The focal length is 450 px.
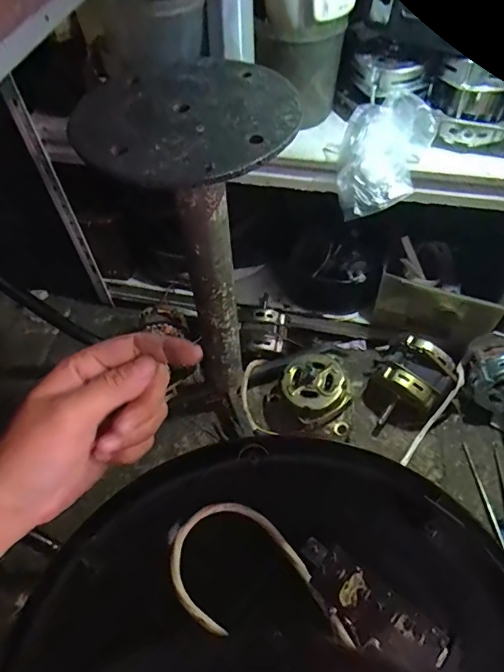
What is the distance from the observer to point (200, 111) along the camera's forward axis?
16.48 inches

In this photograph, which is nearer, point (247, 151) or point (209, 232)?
point (247, 151)

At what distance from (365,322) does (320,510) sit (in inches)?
24.96

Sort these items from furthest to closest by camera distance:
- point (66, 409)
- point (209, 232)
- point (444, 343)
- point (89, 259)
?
point (89, 259) > point (444, 343) > point (209, 232) > point (66, 409)

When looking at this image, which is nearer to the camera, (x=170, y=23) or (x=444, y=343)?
(x=170, y=23)

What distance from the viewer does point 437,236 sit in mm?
797

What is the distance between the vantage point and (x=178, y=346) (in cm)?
26.1

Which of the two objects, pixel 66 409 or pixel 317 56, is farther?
pixel 317 56

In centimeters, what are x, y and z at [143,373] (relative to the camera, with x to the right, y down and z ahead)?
(-6.3, 2.2, 25.8)

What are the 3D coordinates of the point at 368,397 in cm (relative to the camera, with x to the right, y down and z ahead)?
(22.8, 12.0, 87.0)

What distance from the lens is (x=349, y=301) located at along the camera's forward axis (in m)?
0.894

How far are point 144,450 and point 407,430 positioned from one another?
2.138 ft

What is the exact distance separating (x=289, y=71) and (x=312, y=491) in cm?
53.5

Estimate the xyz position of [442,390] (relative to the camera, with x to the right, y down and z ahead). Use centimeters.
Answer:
(32.7, 9.3, 76.4)

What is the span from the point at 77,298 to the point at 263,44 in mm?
673

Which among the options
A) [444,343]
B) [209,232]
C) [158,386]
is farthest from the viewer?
[444,343]

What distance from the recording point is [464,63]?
1.868ft

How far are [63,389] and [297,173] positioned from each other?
1.621ft

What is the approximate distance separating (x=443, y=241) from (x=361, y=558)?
25.42 inches

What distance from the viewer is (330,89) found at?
0.653m

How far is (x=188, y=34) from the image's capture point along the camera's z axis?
545 millimetres

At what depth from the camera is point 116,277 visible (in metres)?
0.990

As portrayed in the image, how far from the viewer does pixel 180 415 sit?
0.842 m
